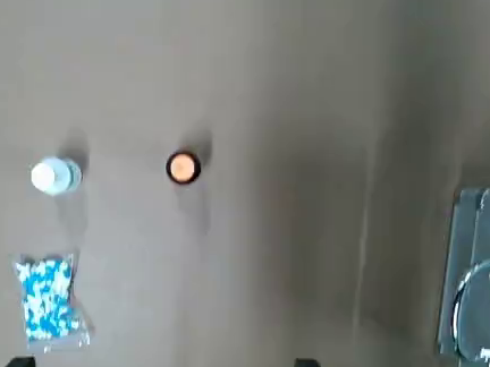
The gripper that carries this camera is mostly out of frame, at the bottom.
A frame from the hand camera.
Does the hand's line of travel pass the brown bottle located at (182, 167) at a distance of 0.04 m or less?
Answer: Nope.
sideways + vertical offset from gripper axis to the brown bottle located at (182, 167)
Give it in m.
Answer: 0.010 m left, then 0.071 m up.
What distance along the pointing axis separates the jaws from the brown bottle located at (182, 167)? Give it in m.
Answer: 0.387 m.
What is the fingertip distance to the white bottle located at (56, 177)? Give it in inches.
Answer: 16.9 in.
